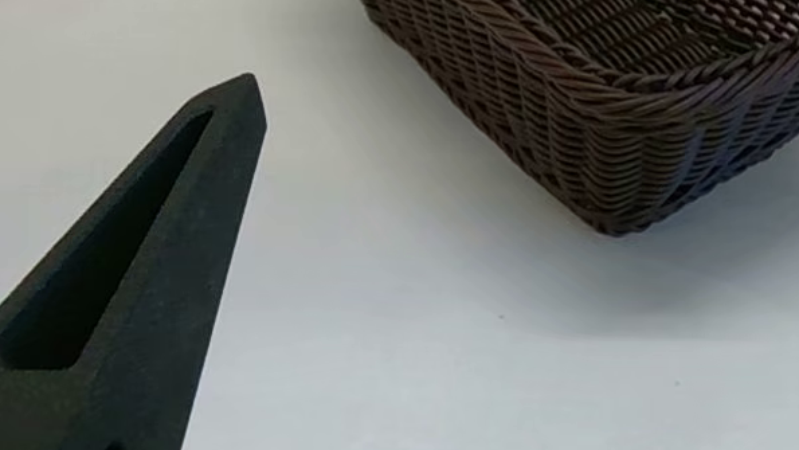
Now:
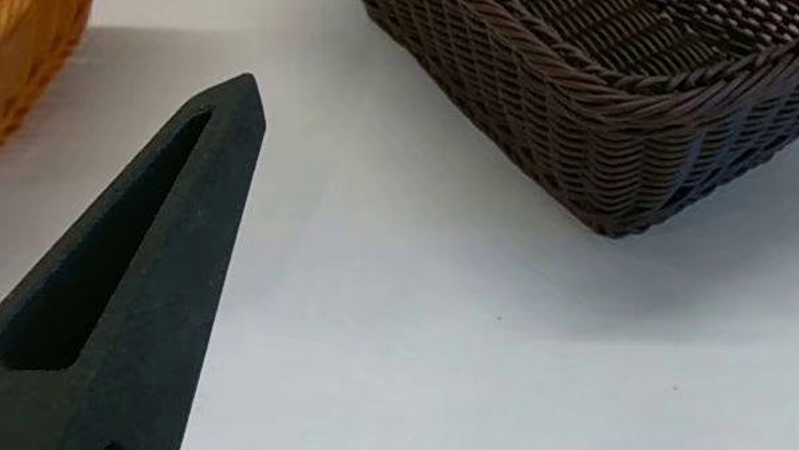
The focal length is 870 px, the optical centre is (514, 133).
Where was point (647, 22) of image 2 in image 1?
[646, 22]
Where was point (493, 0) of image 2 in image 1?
[492, 1]
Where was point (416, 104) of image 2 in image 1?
[417, 104]
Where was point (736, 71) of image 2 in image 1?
[734, 69]
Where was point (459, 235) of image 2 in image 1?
[460, 234]
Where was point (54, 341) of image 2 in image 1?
on the gripper
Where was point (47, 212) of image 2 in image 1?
[51, 215]
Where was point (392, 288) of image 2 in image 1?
[394, 287]
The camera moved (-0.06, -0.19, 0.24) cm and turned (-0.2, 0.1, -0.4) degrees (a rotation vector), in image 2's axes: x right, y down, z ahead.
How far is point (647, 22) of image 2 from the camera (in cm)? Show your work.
Same point in image 1: (646, 22)
Lens distortion: small
With the camera's turn undone = (646, 22) rotated by (0.2, -0.1, 0.4) degrees = (645, 20)
Shift in x = 645 − 647 = -2 px, too small to triangulate
Depth ≈ 49.6 cm
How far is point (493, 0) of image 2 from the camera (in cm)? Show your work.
Same point in image 1: (492, 1)
Lens distortion: small
With the camera's turn undone = (492, 1) rotated by (0.2, -0.1, 0.4) degrees = (491, -2)
Shift in x = 491 − 493 = -2 px, too small to triangulate
Depth ≈ 34.4 cm
